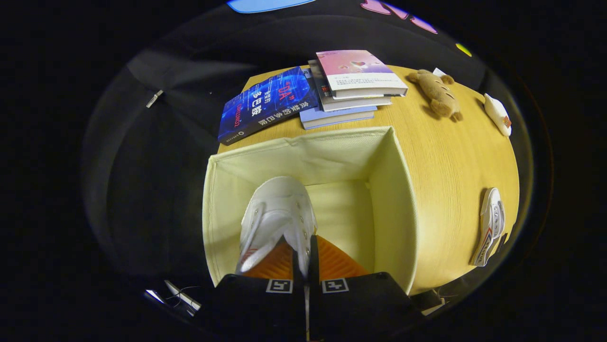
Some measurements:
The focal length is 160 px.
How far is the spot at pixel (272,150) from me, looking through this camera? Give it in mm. 152 millimeters
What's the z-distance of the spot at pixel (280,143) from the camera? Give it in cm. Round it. 14 centimeters
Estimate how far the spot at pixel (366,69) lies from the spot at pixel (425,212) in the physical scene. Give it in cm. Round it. 36 centimeters
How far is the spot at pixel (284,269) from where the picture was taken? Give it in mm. 82 millimeters
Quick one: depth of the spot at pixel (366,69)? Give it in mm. 241 millimeters
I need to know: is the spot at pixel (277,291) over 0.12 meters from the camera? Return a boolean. false
